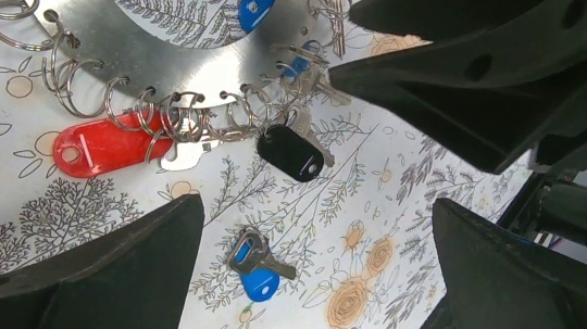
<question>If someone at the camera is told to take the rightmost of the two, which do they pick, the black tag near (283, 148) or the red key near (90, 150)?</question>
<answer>the black tag</answer>
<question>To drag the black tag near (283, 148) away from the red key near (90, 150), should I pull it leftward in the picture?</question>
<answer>no</answer>
